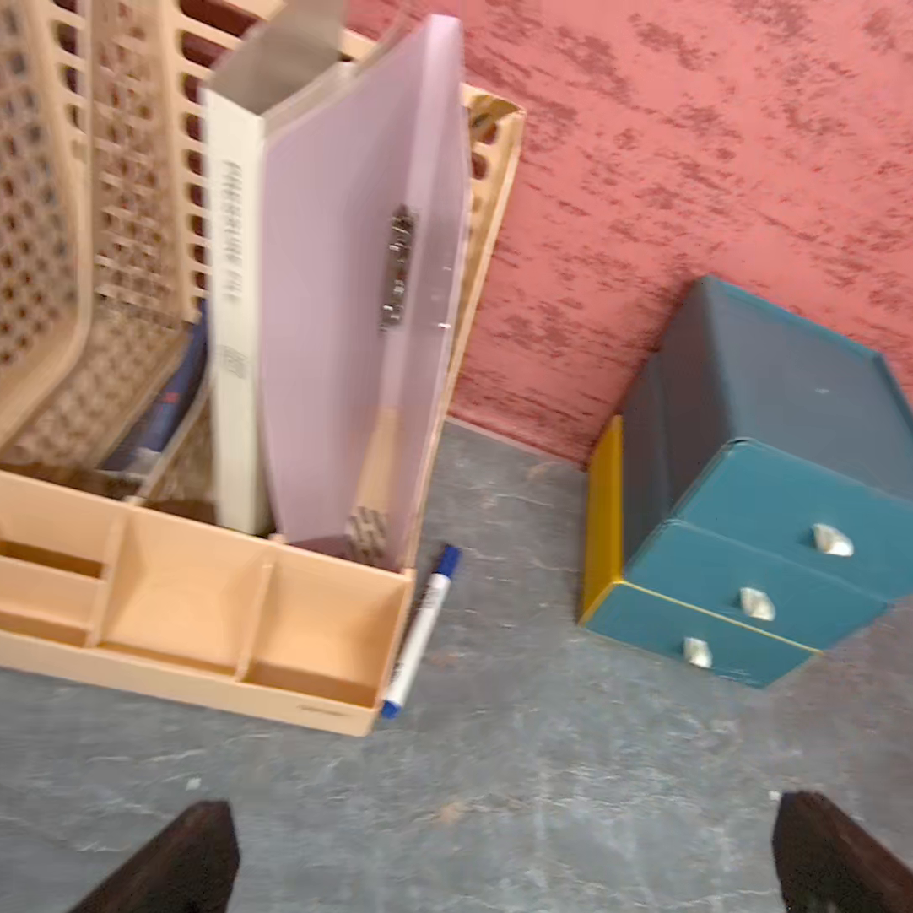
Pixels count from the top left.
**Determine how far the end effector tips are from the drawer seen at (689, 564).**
34.1 centimeters

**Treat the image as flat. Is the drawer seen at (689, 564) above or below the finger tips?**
above

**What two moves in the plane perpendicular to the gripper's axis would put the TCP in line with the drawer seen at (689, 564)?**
13.2 centimeters to the right; 13.4 centimeters down

